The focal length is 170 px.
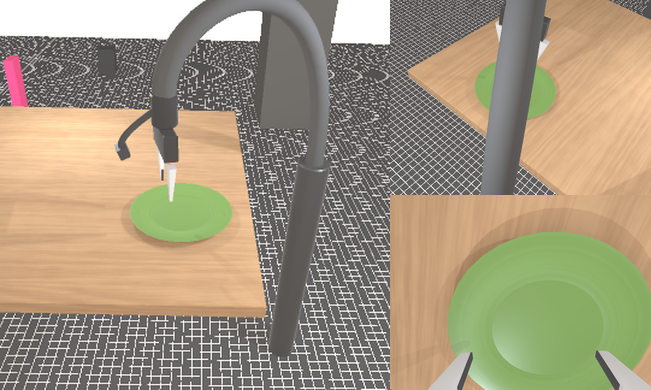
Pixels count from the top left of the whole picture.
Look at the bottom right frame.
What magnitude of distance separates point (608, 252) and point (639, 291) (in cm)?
5.7

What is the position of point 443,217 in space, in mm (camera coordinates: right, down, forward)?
(-79, -77, 172)

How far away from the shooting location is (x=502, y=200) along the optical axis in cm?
16.5

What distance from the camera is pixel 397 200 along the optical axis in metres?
0.17

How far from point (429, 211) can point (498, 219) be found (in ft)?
0.23

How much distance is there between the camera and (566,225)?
0.560ft

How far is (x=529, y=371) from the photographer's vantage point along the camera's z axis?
0.23 m

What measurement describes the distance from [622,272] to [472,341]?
188mm

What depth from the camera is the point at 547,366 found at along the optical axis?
0.760ft

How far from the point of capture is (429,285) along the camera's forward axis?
199mm

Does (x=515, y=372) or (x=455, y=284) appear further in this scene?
(x=515, y=372)

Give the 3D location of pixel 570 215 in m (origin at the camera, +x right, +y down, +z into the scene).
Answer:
(0.049, -0.077, 0.167)

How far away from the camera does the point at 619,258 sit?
167 millimetres

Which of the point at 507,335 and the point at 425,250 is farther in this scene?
the point at 507,335

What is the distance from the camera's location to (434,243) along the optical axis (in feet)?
0.59

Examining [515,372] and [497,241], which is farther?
[515,372]

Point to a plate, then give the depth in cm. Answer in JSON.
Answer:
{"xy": [549, 313], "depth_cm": 20.2}

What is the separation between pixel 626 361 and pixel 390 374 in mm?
332
